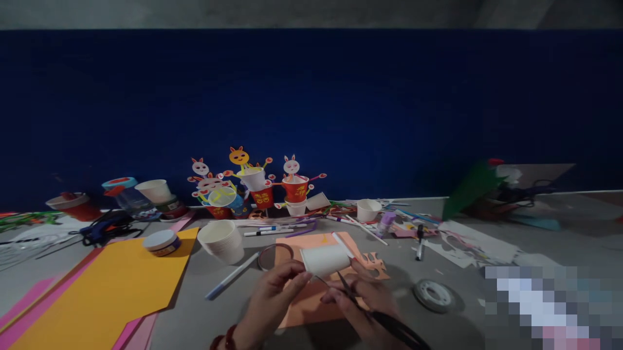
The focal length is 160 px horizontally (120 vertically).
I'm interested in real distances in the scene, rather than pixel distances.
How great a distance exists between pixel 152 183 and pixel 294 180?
0.427 meters

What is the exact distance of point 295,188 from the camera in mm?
428

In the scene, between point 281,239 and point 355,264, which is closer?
point 355,264

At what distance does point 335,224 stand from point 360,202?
0.115 metres

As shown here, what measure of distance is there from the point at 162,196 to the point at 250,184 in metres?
0.289

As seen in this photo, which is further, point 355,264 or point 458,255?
point 458,255

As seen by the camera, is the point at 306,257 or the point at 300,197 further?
the point at 300,197

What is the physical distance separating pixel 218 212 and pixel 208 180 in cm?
20.4

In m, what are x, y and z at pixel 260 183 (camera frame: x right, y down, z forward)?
(-0.129, 0.027, 0.440)

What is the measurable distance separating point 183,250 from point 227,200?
19.2 cm

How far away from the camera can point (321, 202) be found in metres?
0.510

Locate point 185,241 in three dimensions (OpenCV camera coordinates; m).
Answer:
(-0.326, 0.235, 0.421)

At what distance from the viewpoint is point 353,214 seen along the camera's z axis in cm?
52.4

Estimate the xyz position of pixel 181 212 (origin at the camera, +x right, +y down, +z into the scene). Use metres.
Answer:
(-0.414, 0.161, 0.517)

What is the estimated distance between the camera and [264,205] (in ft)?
1.624

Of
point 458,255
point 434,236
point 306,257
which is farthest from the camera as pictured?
point 434,236

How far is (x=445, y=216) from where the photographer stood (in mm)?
498

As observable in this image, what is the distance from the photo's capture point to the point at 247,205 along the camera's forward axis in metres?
0.489

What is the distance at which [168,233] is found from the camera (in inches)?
15.10

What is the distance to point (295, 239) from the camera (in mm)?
423

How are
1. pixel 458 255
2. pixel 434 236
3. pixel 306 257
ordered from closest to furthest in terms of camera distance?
pixel 306 257, pixel 458 255, pixel 434 236

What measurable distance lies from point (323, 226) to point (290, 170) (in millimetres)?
245

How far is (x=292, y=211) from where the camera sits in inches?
19.00
